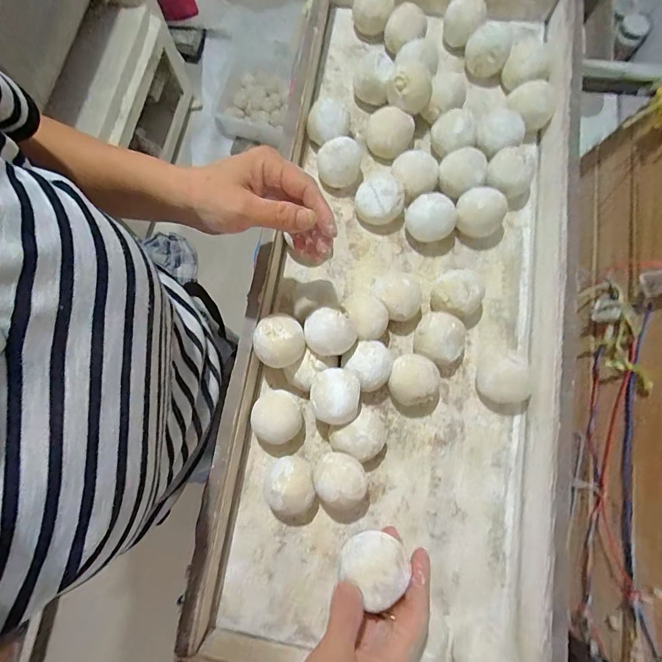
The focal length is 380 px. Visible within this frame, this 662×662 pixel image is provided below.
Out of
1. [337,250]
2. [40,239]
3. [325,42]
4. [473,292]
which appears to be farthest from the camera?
[325,42]

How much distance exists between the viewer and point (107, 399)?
21.5cm

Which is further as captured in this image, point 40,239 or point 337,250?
point 337,250

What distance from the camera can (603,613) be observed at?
527 millimetres

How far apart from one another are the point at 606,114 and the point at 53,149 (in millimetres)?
1298

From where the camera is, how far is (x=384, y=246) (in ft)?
1.59

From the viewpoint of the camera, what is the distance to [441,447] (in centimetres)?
42.5

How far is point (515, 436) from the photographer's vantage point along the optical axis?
16.66 inches

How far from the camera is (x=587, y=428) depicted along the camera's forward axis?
2.081ft

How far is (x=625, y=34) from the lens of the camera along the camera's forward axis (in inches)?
44.37

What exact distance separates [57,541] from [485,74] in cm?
65.9

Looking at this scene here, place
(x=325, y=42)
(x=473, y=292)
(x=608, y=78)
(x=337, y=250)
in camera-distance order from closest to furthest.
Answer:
(x=473, y=292) → (x=337, y=250) → (x=325, y=42) → (x=608, y=78)

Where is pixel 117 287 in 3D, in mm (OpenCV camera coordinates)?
(-137, -27, 231)

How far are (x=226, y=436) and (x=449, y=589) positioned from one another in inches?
10.70

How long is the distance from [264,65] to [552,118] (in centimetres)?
133.6

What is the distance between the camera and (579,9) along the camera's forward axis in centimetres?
51.1

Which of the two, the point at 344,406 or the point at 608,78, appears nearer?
the point at 344,406

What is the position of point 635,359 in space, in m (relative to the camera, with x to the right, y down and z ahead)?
(0.411, 0.042, 0.571)

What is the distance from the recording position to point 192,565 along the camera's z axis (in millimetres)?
333

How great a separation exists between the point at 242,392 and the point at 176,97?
1.58 meters

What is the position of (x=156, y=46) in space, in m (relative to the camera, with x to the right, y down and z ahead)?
(-0.598, -0.951, 1.286)

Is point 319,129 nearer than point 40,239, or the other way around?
point 40,239

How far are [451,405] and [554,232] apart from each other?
21.9 cm
